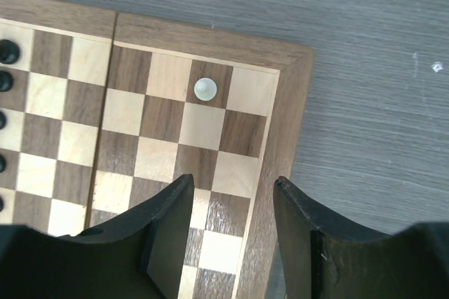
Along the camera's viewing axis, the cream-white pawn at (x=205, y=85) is 192 millimeters out.
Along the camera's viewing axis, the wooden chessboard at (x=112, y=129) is 205 millimeters out.
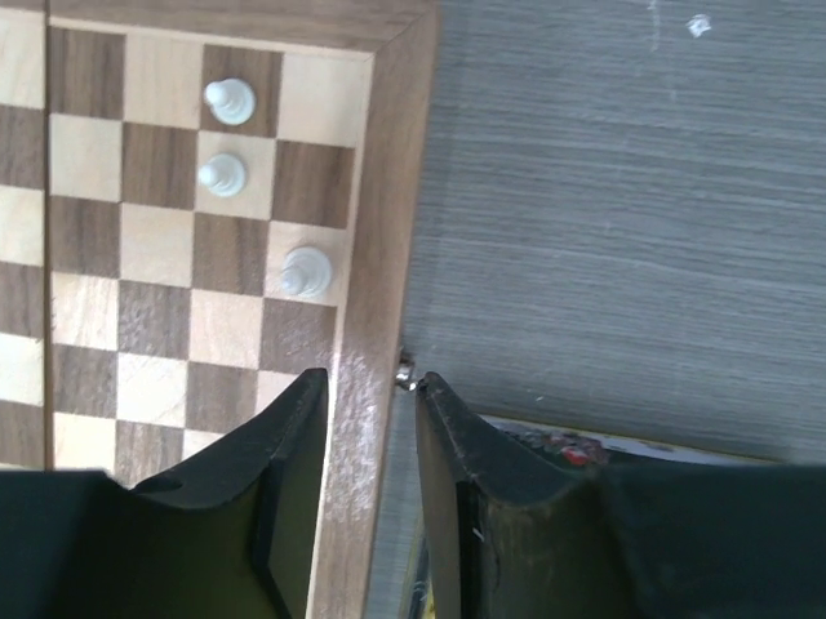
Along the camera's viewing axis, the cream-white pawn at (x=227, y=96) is 187 millimeters out.
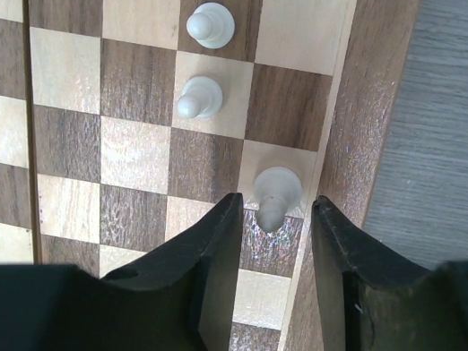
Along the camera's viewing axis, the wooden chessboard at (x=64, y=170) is 166 millimeters out.
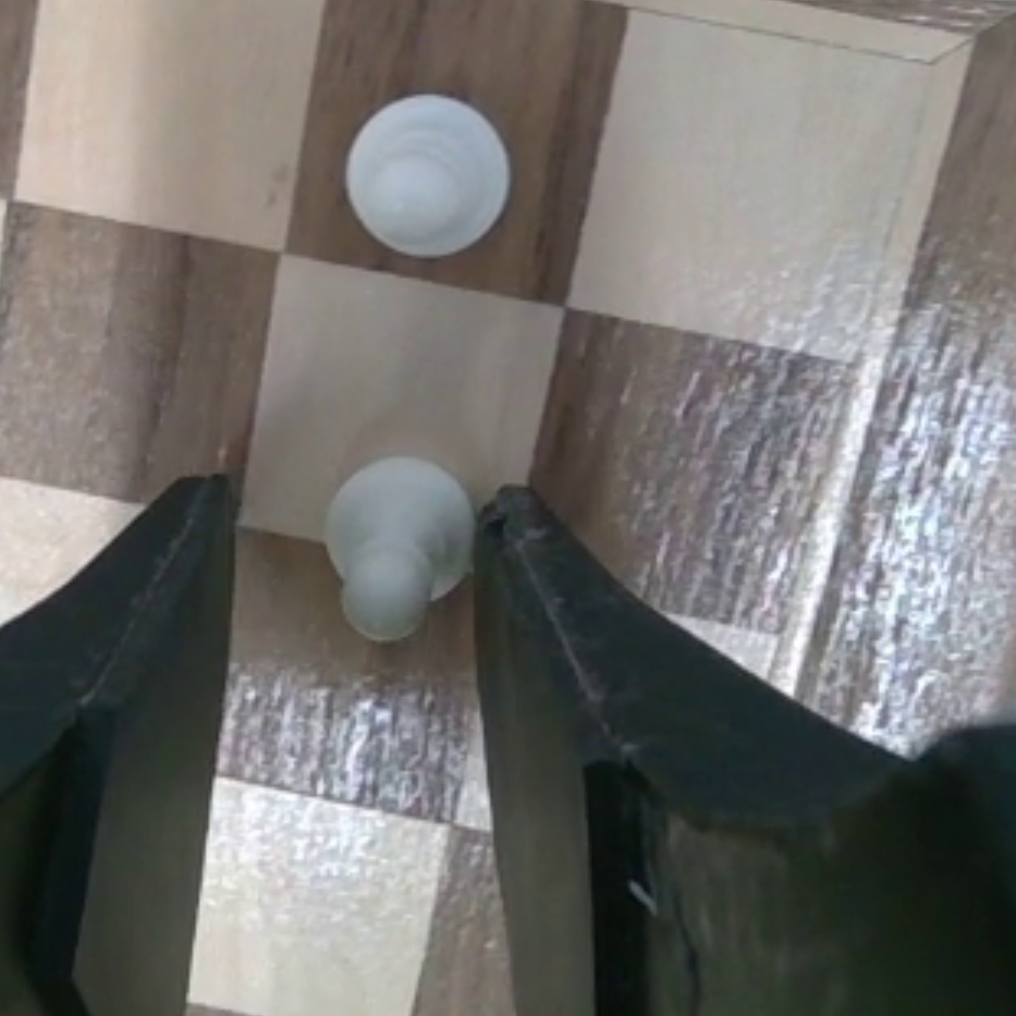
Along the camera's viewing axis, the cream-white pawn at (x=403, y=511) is 149 millimeters out.
